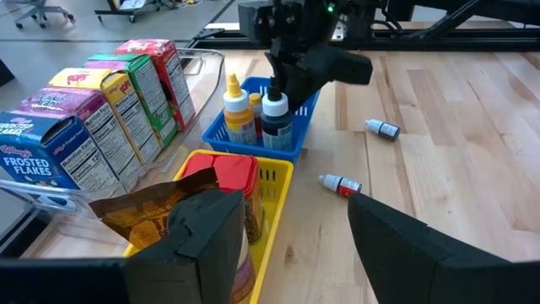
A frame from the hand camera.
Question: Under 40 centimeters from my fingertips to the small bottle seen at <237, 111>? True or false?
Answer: true

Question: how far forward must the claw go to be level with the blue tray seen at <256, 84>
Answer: roughly 12.8 inches

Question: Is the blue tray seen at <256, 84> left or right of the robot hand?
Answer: left

